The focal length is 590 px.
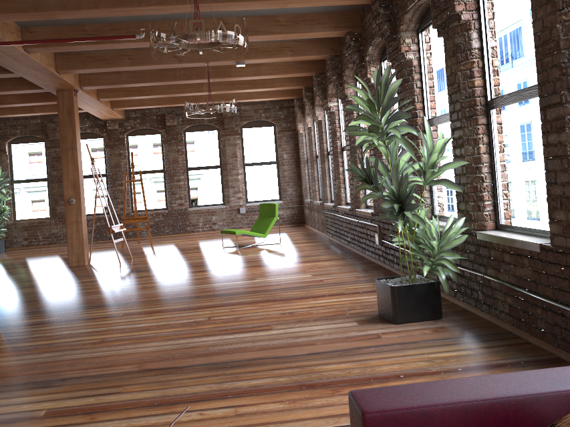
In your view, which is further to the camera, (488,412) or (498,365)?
(498,365)

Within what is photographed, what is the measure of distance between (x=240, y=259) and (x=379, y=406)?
8.00 metres

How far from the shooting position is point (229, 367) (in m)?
4.04

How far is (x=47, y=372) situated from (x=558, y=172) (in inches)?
143

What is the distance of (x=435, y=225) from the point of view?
4.95m

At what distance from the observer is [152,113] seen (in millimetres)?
15008

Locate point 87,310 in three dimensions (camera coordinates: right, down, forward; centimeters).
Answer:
(-209, 103, 635)

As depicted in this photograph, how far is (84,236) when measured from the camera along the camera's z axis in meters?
10.4

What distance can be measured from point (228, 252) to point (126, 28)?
4635 mm

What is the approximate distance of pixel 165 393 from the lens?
11.9ft

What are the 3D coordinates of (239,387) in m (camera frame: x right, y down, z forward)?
(-0.27, 1.04, 3.62)

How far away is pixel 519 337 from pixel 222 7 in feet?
14.2

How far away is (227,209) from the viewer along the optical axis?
1537 centimetres

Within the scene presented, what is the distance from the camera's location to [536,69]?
368cm

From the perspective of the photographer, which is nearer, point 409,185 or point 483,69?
point 483,69

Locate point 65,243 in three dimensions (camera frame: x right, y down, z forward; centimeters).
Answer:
(-555, 75, 1501)

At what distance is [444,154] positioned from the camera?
19.0 ft

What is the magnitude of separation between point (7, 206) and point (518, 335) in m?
13.1

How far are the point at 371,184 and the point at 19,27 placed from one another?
5.07m

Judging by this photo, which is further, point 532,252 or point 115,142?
point 115,142

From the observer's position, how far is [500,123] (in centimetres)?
459

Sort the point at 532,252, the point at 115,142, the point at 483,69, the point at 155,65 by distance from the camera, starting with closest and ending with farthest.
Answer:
the point at 532,252 < the point at 483,69 < the point at 155,65 < the point at 115,142

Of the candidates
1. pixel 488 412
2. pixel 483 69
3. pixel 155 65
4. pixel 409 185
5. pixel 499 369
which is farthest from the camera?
pixel 155 65
